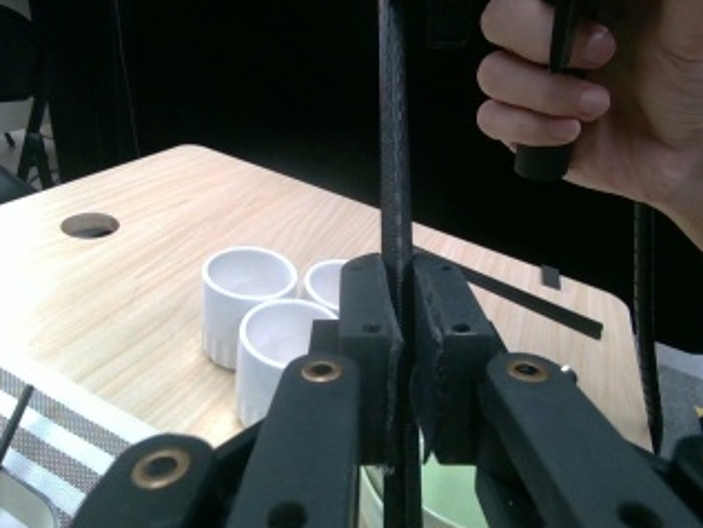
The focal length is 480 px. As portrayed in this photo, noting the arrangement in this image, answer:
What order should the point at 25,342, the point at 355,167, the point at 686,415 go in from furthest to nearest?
the point at 686,415
the point at 355,167
the point at 25,342

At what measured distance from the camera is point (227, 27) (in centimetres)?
129.3

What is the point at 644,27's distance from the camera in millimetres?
181

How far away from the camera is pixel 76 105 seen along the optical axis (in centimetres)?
135.6

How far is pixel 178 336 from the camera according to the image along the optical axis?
0.356m

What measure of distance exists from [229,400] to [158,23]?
4.563 feet

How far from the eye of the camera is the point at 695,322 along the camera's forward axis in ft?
4.474

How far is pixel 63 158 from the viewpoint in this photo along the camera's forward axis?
1.416m

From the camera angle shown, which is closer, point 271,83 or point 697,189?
point 697,189

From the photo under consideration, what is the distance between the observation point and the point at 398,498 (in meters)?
0.089

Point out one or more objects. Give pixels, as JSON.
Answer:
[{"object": "thin black chopstick", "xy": [391, 132]}]

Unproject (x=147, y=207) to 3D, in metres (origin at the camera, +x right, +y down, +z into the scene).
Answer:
(-0.215, -0.060, 0.505)

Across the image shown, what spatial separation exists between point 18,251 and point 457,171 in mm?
936

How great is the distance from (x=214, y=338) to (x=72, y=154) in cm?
138.0

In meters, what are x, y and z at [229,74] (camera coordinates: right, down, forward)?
(-0.342, -0.533, 1.345)

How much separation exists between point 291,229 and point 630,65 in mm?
380

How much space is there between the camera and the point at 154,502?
50mm

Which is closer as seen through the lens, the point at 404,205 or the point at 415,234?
the point at 404,205
